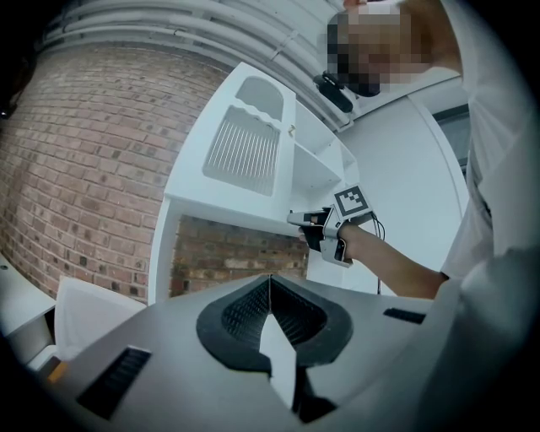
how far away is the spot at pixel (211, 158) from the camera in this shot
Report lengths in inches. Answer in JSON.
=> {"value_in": 10.2}
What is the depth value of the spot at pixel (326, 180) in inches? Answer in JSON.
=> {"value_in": 26.6}
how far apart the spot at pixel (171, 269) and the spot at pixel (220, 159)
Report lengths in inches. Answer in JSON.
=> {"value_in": 18.6}
